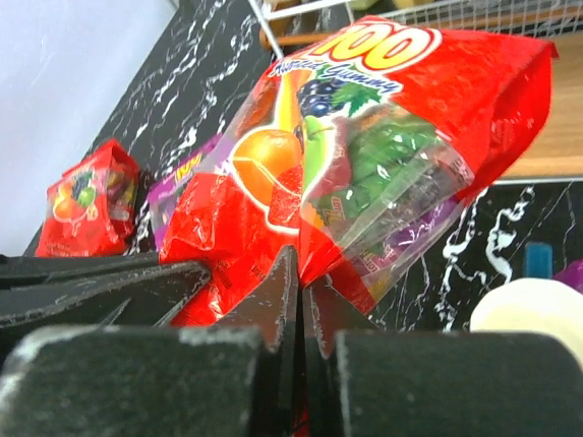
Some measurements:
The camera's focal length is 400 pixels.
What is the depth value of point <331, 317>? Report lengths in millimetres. 86 millimetres.
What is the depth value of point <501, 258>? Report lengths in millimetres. 372 millimetres.
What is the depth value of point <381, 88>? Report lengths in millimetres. 132 millimetres.
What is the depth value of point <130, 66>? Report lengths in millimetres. 834 millimetres.
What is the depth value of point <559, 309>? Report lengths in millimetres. 243 millimetres.
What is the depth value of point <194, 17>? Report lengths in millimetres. 821 millimetres.
